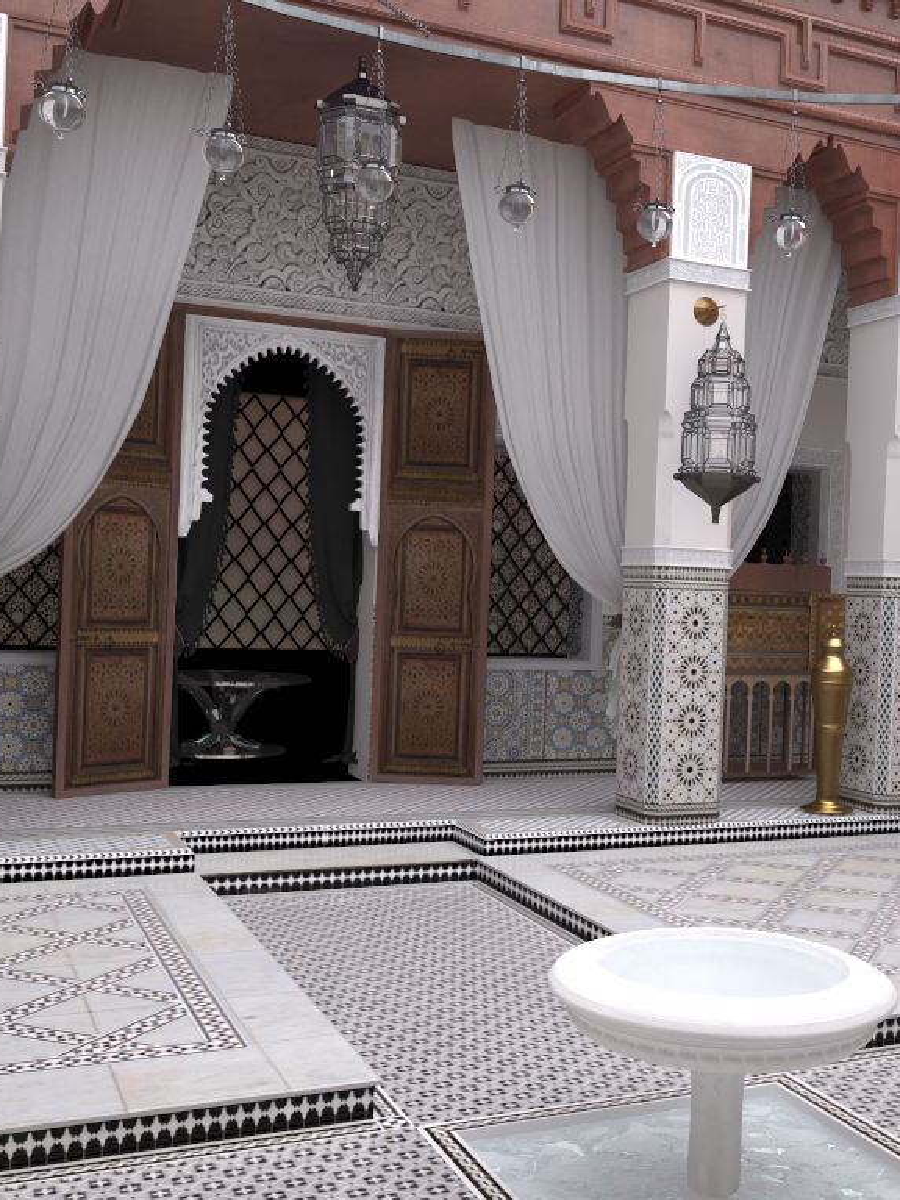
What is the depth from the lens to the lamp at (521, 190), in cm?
298.1
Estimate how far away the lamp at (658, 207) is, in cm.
307.3
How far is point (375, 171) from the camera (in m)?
2.802
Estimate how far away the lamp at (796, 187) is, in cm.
311.3
